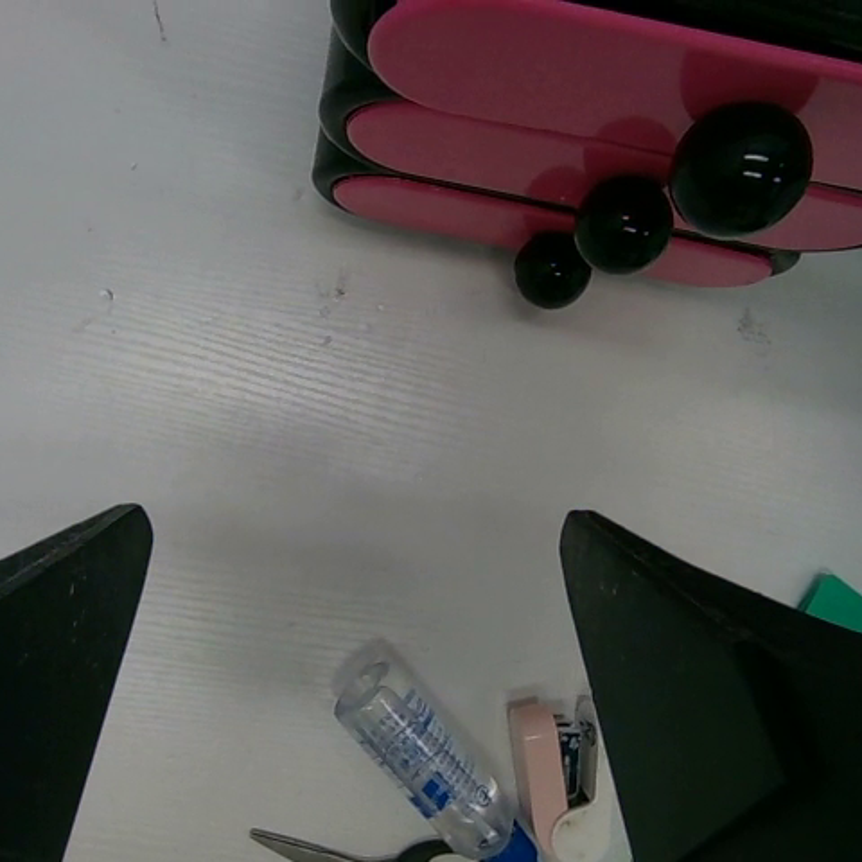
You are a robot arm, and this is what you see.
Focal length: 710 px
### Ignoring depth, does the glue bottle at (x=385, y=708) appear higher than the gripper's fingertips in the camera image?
No.

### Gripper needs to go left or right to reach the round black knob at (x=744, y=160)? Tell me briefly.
Right, I think.

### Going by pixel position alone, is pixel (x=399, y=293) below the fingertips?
No.

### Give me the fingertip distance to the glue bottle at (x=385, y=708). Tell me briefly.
16.3 centimeters away.

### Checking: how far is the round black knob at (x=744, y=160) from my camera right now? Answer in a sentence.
It's about 15.5 centimeters away.

